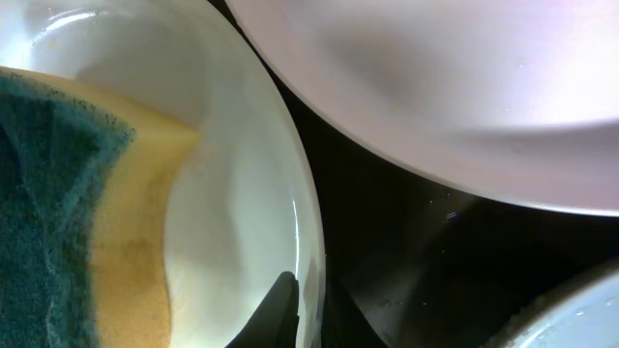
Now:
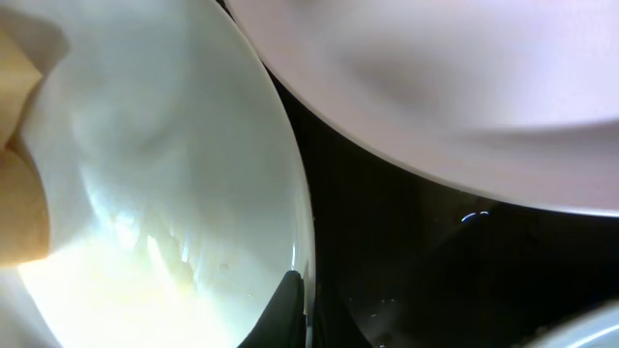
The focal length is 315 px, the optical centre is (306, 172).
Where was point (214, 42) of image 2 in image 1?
out of view
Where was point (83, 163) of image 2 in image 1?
out of view
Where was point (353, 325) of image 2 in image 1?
on the gripper
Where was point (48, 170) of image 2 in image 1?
out of view
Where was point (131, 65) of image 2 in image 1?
out of view
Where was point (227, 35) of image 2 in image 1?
out of view
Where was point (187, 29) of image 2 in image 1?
out of view
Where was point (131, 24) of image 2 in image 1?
out of view
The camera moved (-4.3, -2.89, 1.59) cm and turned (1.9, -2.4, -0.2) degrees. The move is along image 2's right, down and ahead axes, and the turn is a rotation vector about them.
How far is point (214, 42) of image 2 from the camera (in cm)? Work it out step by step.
Match in image 1: out of view, so can't triangulate
Depth ~ 10.6 cm
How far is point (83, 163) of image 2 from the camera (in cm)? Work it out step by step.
Match in image 1: out of view, so can't triangulate
Depth ~ 13.0 cm
